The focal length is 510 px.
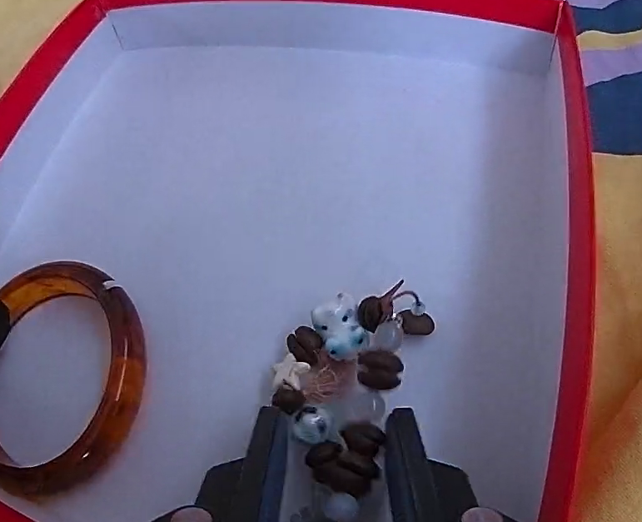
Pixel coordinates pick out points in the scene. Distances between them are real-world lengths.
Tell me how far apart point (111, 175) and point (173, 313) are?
0.233 feet

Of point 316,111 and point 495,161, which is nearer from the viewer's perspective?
point 495,161

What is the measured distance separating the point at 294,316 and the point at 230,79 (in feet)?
0.38

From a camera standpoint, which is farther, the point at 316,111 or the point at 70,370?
the point at 316,111

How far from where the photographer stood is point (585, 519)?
0.321ft

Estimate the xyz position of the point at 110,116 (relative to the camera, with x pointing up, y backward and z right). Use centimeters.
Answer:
(6.5, -20.7, -9.3)

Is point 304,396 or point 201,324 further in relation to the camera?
point 201,324

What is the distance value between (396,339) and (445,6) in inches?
5.04

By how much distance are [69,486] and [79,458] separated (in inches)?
0.44

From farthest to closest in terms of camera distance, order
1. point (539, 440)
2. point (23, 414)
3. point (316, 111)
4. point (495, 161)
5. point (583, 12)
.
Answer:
point (583, 12) → point (316, 111) → point (495, 161) → point (23, 414) → point (539, 440)

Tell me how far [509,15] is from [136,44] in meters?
0.17

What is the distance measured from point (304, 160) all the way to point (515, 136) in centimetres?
7.6

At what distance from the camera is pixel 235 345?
5.66 inches

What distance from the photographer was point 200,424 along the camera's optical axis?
0.13m

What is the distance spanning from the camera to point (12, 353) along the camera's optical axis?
0.15 m

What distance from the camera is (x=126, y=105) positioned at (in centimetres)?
20.9

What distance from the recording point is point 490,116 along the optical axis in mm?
177

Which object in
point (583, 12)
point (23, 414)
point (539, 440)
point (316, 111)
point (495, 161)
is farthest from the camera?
point (583, 12)

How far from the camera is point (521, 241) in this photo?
0.480 ft

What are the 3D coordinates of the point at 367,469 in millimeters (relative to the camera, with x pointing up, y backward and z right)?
(-49, -113, 11)

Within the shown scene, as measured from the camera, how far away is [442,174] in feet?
0.55

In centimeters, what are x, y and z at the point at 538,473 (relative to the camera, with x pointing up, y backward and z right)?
(-5.1, -10.8, 5.2)

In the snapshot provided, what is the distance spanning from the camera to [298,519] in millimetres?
112
